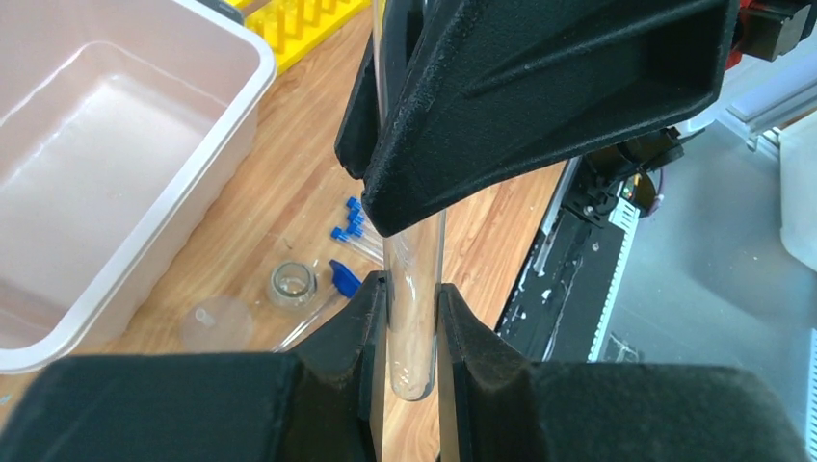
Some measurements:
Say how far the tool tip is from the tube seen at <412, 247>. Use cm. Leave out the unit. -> 3.2
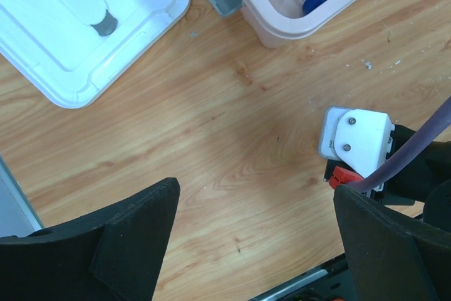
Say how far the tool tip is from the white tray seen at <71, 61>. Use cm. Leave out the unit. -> 32.1
